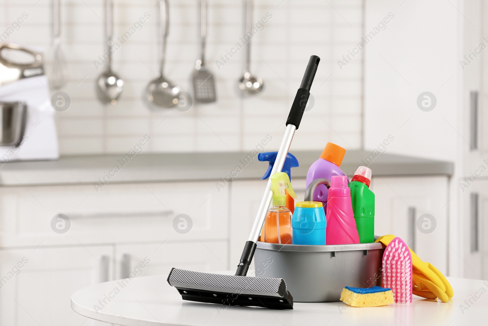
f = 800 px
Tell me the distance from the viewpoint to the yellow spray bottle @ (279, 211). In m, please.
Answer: 1.590 m, roughly.
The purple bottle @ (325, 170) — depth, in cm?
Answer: About 165.4 cm from the camera.
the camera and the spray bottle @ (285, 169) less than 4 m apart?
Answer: Yes
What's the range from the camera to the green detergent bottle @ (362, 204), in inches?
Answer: Approximately 62.6 in.
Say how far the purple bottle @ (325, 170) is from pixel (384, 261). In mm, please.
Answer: Roughly 225 mm.
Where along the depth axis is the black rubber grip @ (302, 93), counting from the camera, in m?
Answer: About 1.618 m.
